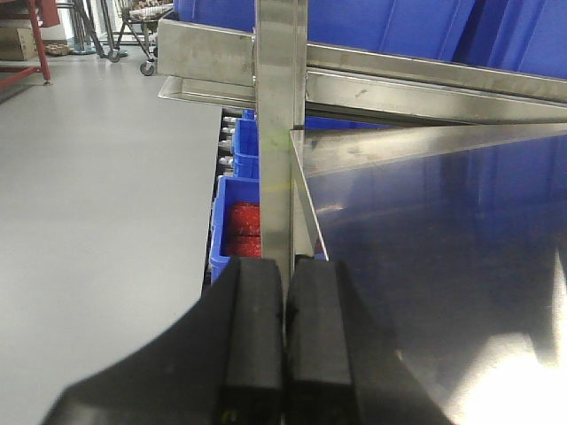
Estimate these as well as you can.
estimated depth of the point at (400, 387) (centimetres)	7.0
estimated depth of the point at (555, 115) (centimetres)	62.5
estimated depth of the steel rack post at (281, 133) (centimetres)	56.7
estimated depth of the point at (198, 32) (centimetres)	55.9
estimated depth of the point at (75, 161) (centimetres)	209.5
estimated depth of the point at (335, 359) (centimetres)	7.7
